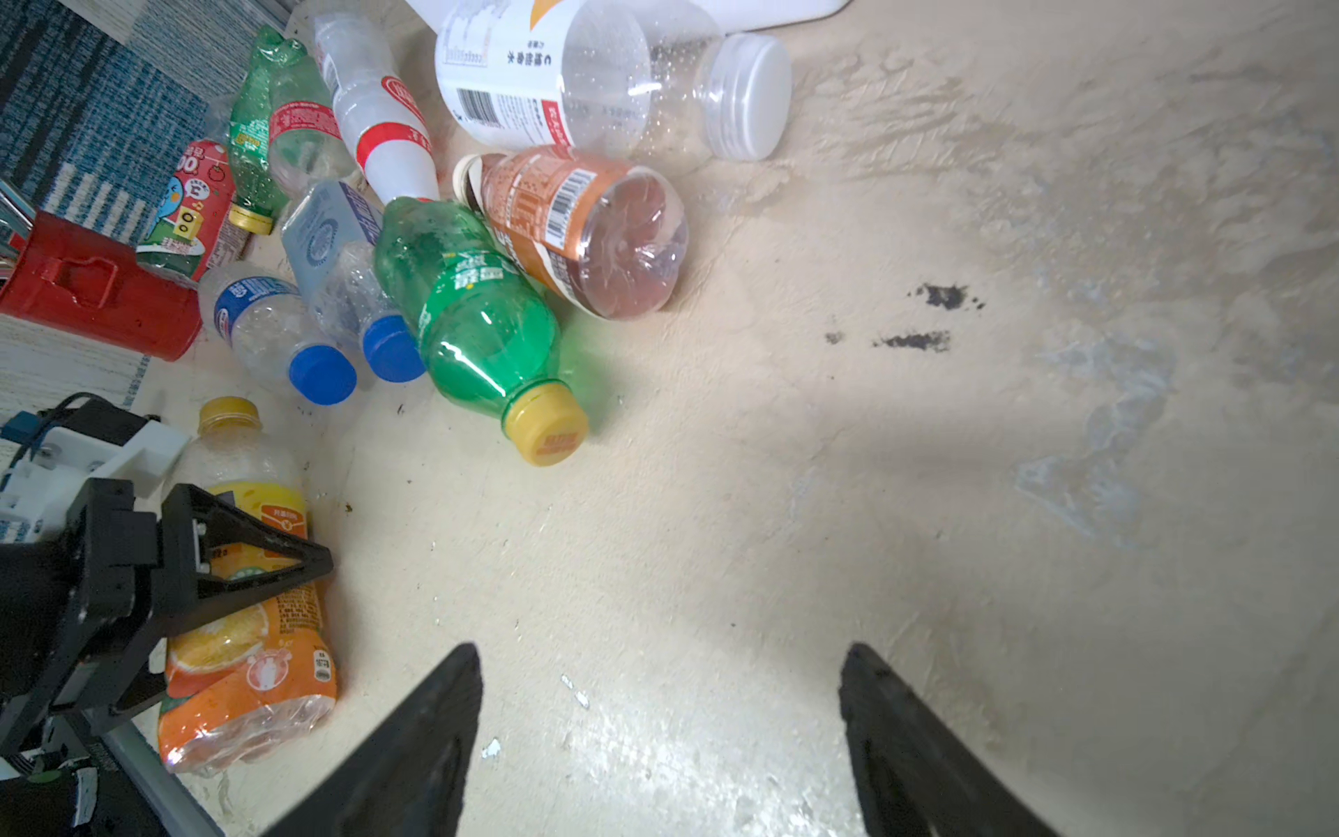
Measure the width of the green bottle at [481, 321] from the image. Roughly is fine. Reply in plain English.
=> Looks like 6 cm.
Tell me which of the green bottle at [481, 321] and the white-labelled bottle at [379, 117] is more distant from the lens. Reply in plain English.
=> The white-labelled bottle is farther.
